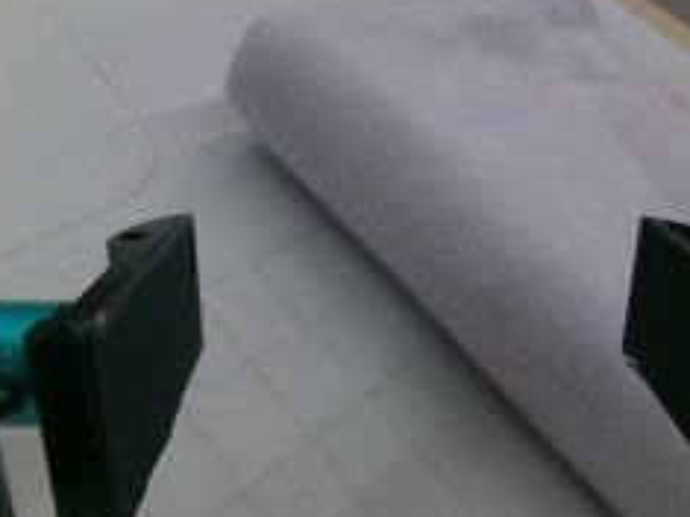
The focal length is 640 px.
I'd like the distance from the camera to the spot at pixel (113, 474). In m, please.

It's about 0.070 m away.

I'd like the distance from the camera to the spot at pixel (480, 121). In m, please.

It's about 0.187 m away.

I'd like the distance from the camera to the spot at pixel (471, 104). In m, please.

It's about 0.192 m away.

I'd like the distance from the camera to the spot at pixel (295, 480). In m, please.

It's about 0.144 m away.

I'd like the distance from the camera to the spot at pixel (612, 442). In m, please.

It's about 0.145 m away.

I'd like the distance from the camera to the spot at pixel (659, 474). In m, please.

It's about 0.140 m away.

